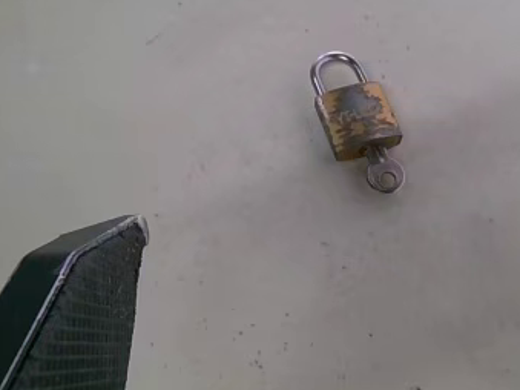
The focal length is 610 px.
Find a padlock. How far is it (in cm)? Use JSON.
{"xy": [356, 118], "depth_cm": 20.2}
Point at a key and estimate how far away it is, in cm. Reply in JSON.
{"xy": [382, 174], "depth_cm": 20.0}
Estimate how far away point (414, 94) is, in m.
0.22
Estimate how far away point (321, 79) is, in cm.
22.0
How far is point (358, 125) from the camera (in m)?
0.20
